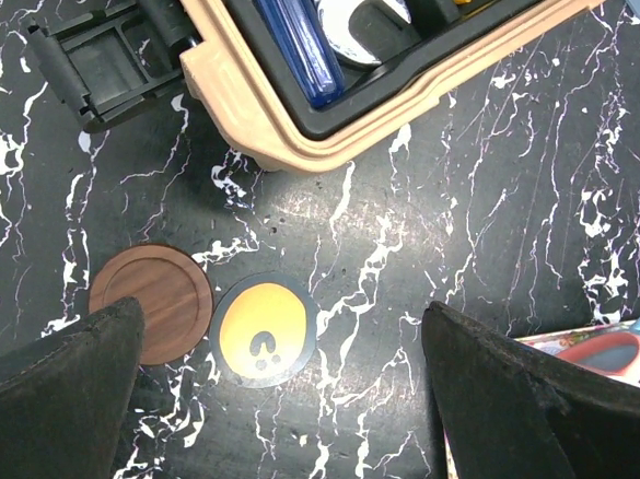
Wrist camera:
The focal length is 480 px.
Would the yellow-orange coaster near 264,324 remain out ahead of the end effector after it moves 0.3 m forward? Return a boolean. Answer: false
To center the gripper on the yellow-orange coaster near 264,324, go left or right? Answer: left
